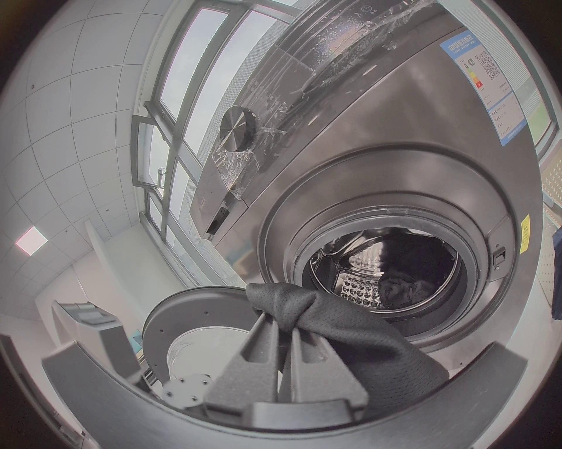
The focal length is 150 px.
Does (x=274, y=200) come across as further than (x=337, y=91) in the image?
Yes

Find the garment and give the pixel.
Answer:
(357, 345)

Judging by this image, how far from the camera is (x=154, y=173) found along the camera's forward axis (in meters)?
2.039

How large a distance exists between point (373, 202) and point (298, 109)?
0.126 meters

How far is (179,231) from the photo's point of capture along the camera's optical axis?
2.407 m

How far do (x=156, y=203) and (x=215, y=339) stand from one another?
307.2cm

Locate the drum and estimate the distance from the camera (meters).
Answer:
(357,274), 0.543 meters

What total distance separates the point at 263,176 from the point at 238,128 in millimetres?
67

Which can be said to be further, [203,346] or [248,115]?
[203,346]

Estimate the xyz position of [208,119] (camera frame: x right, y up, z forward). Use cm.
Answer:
(-64.7, 93.0, 110.9)

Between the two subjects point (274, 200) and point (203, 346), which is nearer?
point (274, 200)

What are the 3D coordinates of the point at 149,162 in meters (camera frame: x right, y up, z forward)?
(-2.270, 1.078, 2.002)

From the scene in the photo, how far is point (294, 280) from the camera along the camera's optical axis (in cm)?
27.6

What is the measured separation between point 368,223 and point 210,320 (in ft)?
1.101

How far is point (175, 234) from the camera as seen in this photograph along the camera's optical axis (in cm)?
237.1

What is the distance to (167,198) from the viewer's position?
210.2 cm

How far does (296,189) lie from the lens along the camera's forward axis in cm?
18.9

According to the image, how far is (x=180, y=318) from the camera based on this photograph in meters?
0.254

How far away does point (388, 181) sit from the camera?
133 mm
